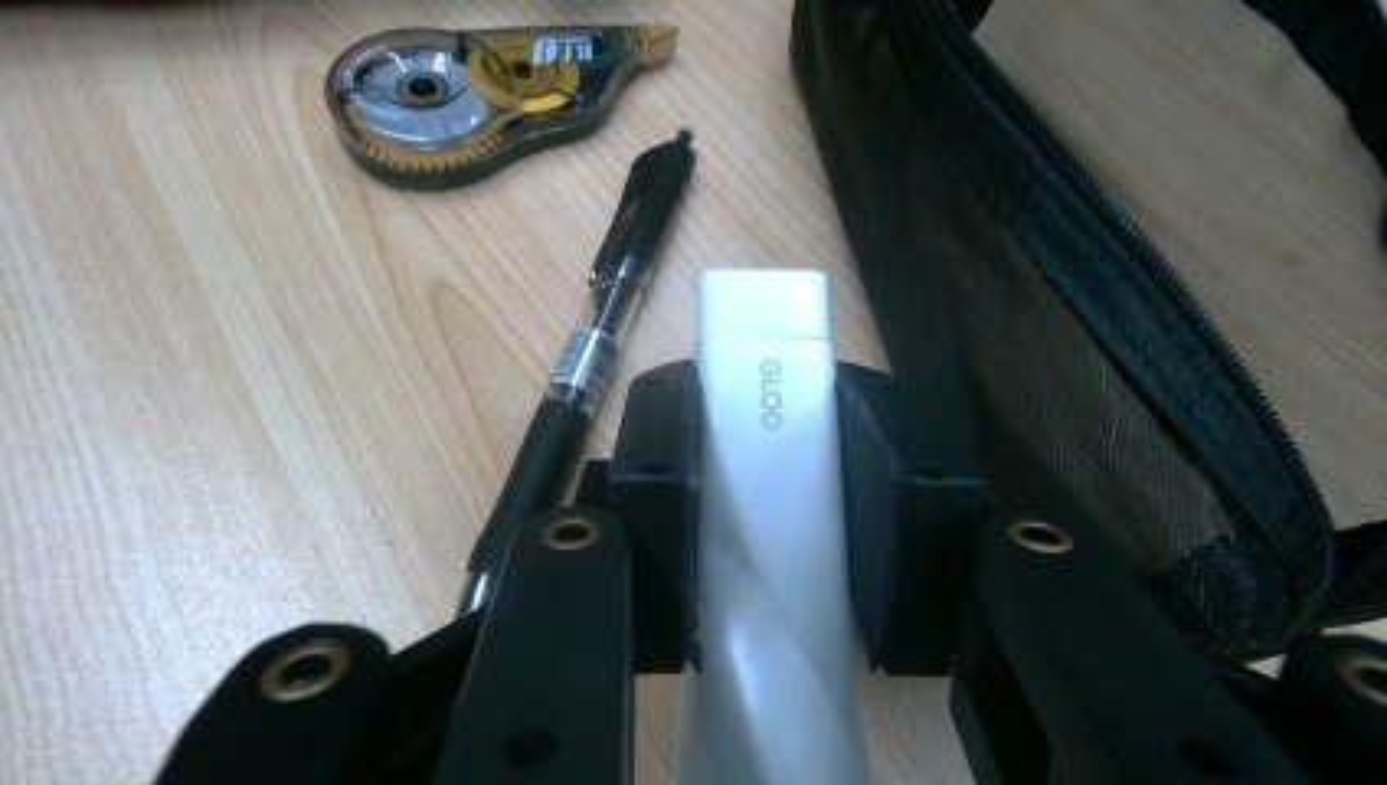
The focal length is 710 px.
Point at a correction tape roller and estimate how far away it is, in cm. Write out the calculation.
Position in the image: (449, 103)
Edge pixels: (332, 111), (610, 105)
Apparent size = √((610 - 332)² + (111 - 105)²) = 278 px
Actual size ≈ 7.2 cm
Depth = focal length · actual size / apparent size = 710 · 7.2 / 278 = 18.4 cm
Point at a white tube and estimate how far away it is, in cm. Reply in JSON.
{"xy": [767, 704], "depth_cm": 8.4}
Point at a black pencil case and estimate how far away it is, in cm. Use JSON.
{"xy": [1068, 358], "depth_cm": 10.7}
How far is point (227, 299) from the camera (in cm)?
16.3
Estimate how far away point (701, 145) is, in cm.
20.9
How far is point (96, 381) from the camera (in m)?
0.150
